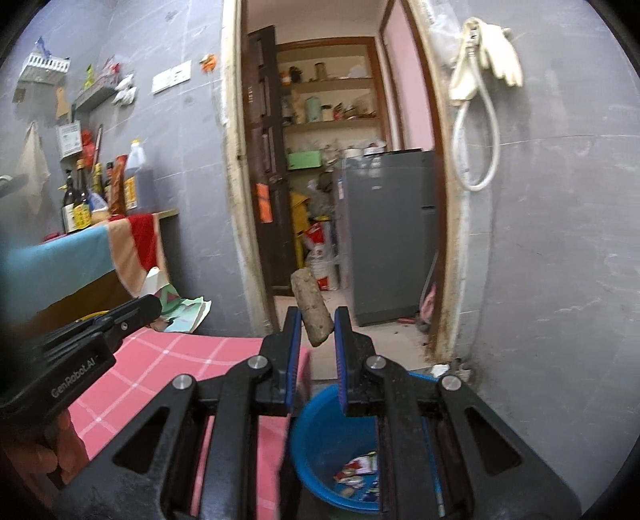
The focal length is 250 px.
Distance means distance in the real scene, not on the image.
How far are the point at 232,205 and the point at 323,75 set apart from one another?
162.3cm

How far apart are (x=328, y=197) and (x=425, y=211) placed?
2.503ft

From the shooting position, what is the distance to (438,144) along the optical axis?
0.70m

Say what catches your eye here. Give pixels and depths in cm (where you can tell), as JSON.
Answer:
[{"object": "grey fridge", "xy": [384, 236], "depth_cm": 108.4}, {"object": "grey wall", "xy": [560, 280]}, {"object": "blue bucket", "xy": [320, 420], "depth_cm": 34.3}]

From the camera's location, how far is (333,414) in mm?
368

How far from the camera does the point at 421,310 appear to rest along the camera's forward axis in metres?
1.13

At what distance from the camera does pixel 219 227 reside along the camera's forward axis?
738mm

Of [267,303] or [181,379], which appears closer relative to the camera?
[181,379]

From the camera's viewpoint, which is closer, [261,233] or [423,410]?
[423,410]

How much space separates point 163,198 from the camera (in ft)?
2.35

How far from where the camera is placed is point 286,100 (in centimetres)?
168.6

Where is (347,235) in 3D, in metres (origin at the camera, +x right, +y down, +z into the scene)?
(0.150, -0.089, 1.166)

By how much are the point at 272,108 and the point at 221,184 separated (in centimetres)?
97.0

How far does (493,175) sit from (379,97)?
1466mm

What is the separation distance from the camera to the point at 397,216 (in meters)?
1.06

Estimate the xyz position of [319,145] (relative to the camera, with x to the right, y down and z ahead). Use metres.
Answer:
(0.028, -0.882, 1.851)

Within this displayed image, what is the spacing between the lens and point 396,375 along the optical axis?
0.225 ft

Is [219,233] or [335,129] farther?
[335,129]
